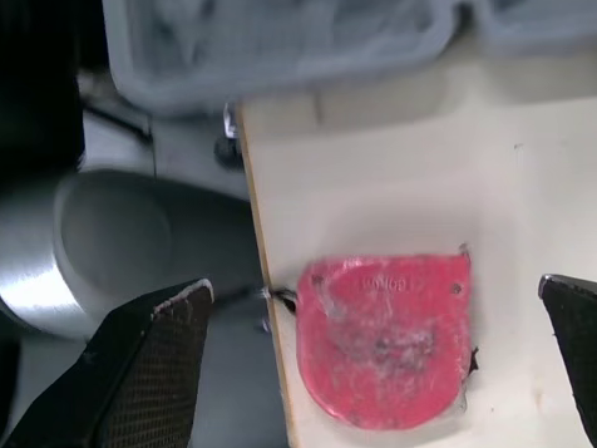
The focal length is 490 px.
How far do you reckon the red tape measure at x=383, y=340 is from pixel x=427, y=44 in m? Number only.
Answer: 0.098
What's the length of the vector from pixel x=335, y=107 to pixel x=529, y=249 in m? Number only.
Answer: 0.086
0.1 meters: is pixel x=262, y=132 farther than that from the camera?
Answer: yes
